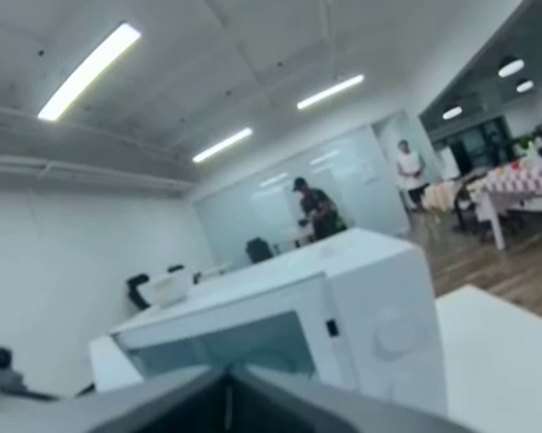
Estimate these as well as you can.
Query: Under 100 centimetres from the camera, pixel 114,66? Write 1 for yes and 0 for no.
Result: 0
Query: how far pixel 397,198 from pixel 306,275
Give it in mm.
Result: 5407 millimetres
